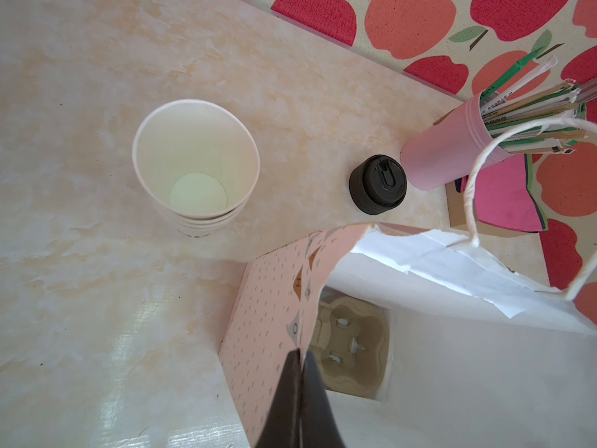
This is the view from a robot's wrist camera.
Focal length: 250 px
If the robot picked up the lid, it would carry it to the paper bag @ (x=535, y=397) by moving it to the right in the frame.
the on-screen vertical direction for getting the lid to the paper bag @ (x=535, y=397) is down
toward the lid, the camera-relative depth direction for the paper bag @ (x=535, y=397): farther
